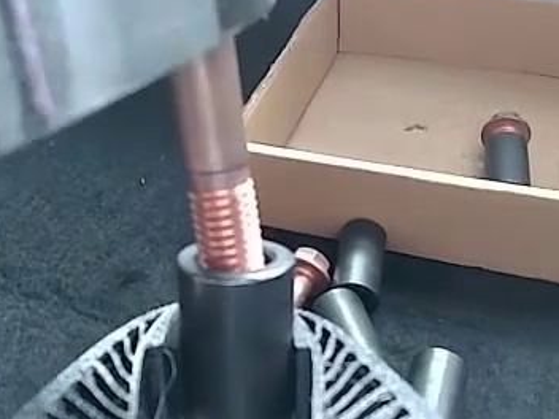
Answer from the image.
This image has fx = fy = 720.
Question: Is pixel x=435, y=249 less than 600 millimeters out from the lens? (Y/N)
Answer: Y.

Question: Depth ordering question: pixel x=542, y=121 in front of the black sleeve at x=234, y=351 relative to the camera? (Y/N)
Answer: N.

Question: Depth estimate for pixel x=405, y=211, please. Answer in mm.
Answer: Roughly 269 millimeters.

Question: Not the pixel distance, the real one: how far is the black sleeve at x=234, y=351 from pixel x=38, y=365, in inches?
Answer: Roughly 6.8 inches.

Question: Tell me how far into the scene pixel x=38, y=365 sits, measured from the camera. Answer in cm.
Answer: Roughly 26.1 centimeters.

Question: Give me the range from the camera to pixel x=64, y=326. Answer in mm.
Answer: Roughly 275 millimeters.

